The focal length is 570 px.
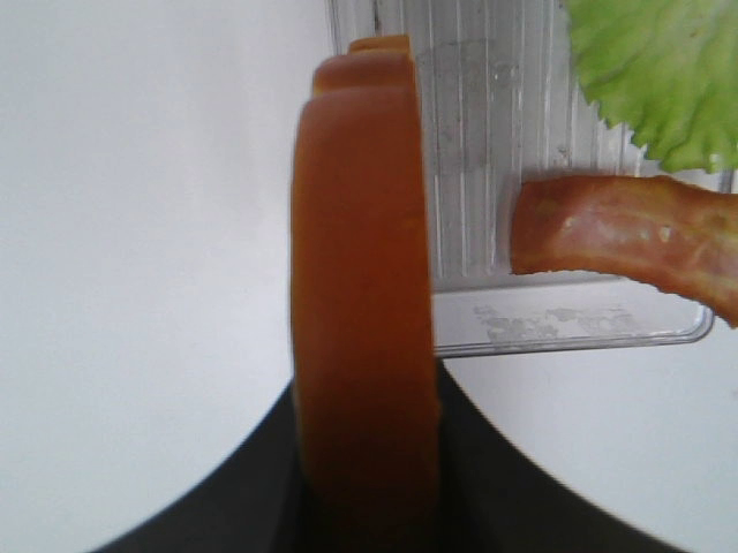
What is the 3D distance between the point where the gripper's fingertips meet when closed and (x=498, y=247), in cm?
15.2

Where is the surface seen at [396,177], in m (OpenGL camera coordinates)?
(0.004, 0.009, -0.071)

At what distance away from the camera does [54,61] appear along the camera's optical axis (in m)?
0.232

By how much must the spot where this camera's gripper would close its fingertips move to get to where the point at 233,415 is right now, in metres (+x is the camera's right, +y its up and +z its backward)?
(-0.066, -0.050, -0.165)

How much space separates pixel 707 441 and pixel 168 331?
27.3 centimetres

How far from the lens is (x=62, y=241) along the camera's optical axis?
257 mm

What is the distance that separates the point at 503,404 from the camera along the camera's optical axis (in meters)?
0.284

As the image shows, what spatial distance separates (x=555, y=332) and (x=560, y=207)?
54 millimetres

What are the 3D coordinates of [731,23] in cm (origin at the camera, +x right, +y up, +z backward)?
(11.6, 7.2, -18.2)

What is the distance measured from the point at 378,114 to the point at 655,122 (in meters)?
0.180

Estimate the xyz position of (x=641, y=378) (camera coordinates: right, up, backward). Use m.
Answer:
(0.134, -0.062, -0.279)

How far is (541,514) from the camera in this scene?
0.066m

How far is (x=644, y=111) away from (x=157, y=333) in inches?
9.11

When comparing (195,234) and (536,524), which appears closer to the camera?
(536,524)

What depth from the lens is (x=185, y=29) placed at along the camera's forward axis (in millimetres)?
228

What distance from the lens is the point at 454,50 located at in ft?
0.760

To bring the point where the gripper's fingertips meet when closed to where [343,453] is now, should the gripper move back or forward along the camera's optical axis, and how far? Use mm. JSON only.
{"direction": "back", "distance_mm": 49}

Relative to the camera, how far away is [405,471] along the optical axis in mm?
72

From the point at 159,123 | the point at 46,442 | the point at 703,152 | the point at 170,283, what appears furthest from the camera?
the point at 46,442

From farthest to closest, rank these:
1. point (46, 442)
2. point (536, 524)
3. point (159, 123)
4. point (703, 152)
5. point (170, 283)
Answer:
point (46, 442) → point (170, 283) → point (159, 123) → point (703, 152) → point (536, 524)

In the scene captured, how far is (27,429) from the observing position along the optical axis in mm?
287

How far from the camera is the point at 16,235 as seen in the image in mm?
256

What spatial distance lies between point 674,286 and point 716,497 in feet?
0.493

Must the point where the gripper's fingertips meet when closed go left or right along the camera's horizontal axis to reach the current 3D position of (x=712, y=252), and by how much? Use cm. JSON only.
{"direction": "right", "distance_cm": 12.2}

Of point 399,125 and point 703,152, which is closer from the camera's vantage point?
point 399,125

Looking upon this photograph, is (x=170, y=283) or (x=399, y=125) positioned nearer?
(x=399, y=125)

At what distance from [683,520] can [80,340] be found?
32.1 centimetres
